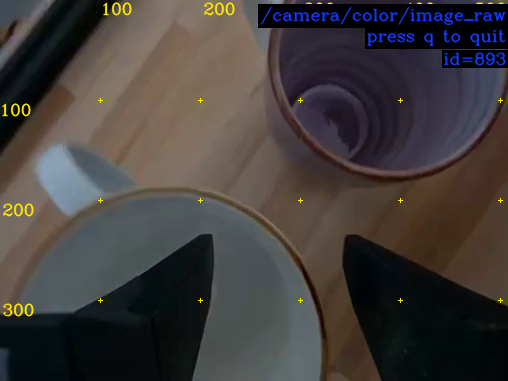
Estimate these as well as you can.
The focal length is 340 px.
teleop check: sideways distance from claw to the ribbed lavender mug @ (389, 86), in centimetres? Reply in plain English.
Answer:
6.0 centimeters to the right to line up with the ribbed lavender mug @ (389, 86).
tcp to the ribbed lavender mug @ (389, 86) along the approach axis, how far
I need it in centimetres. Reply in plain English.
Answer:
I'd say 8.9 centimeters.
